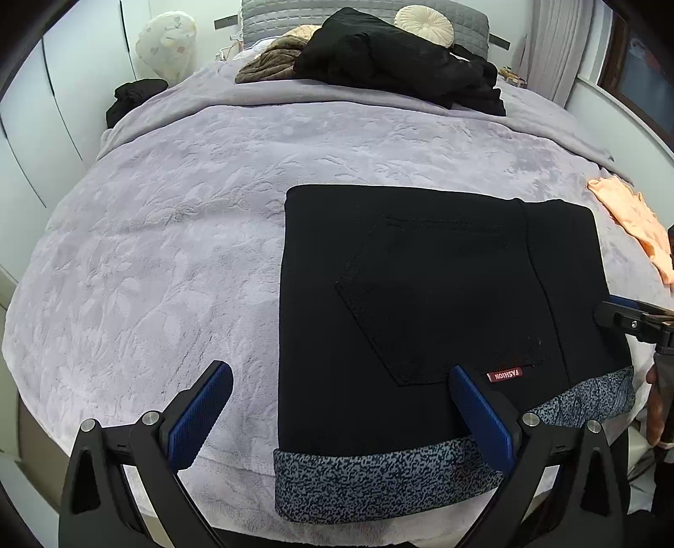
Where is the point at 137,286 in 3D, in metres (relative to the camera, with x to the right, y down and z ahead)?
(-0.191, -0.001, 0.193)

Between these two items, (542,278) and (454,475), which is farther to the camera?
(542,278)

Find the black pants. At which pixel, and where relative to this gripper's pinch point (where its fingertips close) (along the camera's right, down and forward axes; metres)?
[442, 295], offset (0.056, -0.030, 0.001)

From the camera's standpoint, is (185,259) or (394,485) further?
(185,259)

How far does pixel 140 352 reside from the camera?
0.161 metres

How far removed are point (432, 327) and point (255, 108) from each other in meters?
0.479

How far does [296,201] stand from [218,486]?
0.678 ft

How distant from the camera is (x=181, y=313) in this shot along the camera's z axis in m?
0.181

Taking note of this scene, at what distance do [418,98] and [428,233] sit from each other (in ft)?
1.382

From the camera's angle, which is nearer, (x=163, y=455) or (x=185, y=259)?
(x=163, y=455)

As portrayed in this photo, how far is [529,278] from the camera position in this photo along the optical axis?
134 millimetres

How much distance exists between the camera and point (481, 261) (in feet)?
0.467

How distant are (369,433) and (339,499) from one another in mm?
34

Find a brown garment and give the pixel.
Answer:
(269, 63)

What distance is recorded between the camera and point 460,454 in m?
0.087

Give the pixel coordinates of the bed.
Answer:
(168, 252)

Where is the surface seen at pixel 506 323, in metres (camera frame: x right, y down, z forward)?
(0.093, 0.020, 0.122)

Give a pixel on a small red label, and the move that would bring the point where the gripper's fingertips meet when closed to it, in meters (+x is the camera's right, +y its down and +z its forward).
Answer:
(504, 374), offset (0.084, 0.010, -0.023)

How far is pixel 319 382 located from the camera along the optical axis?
0.112m

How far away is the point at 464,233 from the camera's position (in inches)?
6.02

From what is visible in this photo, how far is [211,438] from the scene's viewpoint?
135 millimetres

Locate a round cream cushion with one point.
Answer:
[426, 21]

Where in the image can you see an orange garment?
(632,219)
